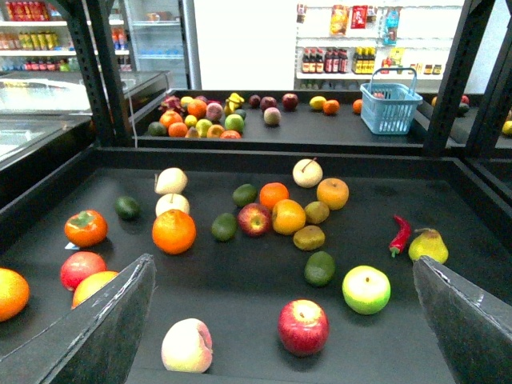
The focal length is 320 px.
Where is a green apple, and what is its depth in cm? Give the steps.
Location: (366, 287)
Edges: (342, 290), (390, 290)
Apparent size = 390 - 342 = 48 px
True size: about 8.3 cm
Depth = focal length * true size / apparent size = 320 * 8.3 / 48 = 55.3 cm
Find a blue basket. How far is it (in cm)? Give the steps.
Location: (388, 115)
Edges: (362, 101), (422, 101)
Apparent size = 422 - 362 = 60 px
True size: about 25.5 cm
Depth = focal length * true size / apparent size = 320 * 25.5 / 60 = 136.0 cm
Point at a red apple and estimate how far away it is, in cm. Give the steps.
Location: (302, 324)
Edges: (279, 335), (327, 319)
Apparent size = sqrt((327 - 279)^2 + (335 - 319)^2) = 51 px
True size: about 8.1 cm
Depth = focal length * true size / apparent size = 320 * 8.1 / 51 = 50.8 cm
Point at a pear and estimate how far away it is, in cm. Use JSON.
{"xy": [429, 244], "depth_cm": 64.9}
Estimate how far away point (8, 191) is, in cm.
76.9
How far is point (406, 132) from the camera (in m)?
1.373
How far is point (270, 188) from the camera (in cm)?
85.4
